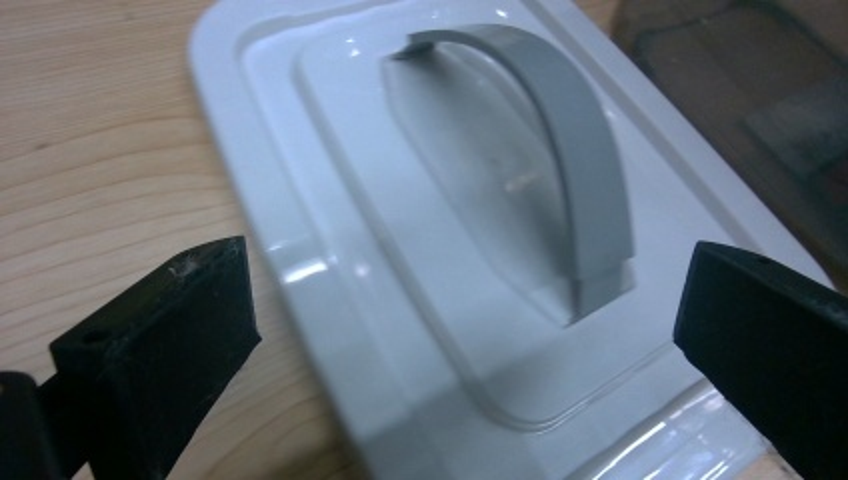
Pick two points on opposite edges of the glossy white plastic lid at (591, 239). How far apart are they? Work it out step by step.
Real size ≈ 19.7 cm
Edge pixels: (259, 239), (791, 239)
Size in pixels = 791 − 259 = 532 px
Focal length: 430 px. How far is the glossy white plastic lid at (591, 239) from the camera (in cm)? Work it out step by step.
Distance from the camera = focal length × real size / size in pixels = 430 × 19.7 / 532 = 15.9 cm
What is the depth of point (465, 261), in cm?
15.3
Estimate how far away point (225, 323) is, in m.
0.07
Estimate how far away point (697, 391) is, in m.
0.14
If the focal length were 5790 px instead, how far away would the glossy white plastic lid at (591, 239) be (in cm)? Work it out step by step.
Distance from the camera = focal length × real size / size in pixels = 5790 × 19.7 / 532 = 214.4 cm
